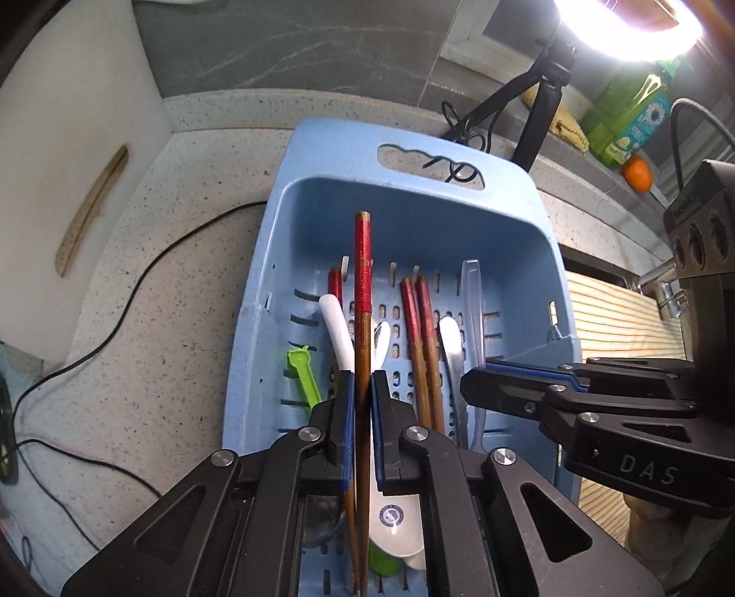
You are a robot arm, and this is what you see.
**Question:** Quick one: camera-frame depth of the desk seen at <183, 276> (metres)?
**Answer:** around 0.183 m

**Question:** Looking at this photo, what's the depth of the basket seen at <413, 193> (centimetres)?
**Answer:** around 14.6 cm

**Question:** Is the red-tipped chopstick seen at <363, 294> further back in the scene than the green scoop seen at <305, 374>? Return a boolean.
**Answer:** false

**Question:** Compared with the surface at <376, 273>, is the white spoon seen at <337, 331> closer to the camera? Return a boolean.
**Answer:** true

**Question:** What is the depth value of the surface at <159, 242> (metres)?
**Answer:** around 0.188 m

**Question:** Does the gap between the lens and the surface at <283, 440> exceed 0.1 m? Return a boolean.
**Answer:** false

